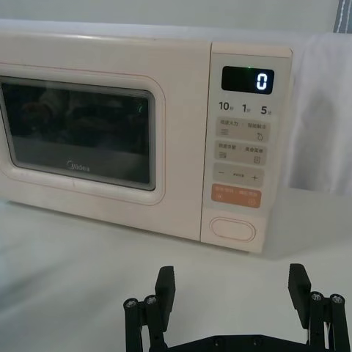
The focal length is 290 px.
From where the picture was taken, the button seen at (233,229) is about 35.8 cm away.
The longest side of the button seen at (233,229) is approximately 5.6 cm.
